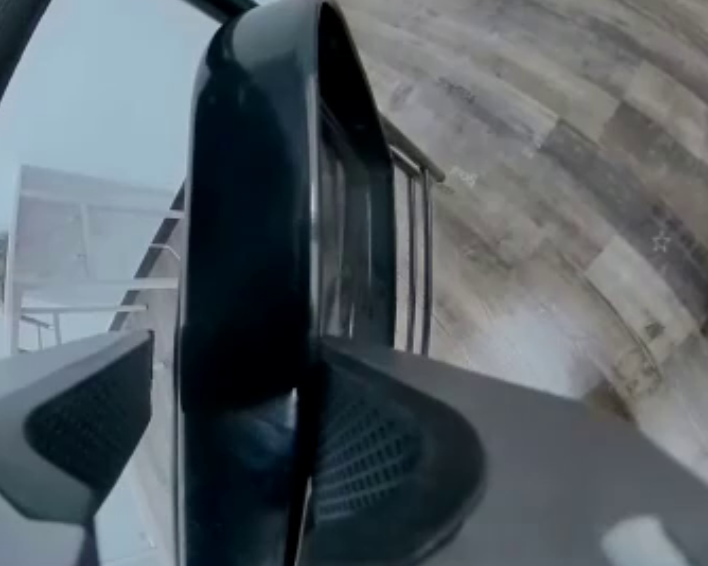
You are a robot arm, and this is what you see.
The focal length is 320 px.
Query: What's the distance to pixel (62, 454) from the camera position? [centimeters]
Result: 6.1 cm
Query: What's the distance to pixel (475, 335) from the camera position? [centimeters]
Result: 77.2 cm
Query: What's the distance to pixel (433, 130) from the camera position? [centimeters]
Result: 74.7 cm
